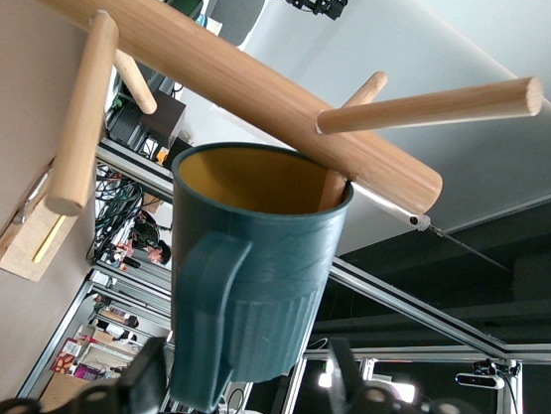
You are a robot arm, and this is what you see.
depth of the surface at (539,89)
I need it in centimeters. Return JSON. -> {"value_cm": 9.7}
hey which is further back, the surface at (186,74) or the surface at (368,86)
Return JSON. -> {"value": "surface at (368,86)"}
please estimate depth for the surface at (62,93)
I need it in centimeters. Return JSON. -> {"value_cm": 49.7}
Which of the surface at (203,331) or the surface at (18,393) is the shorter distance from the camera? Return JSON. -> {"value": "surface at (203,331)"}
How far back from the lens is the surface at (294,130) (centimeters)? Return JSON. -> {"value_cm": 16.1}
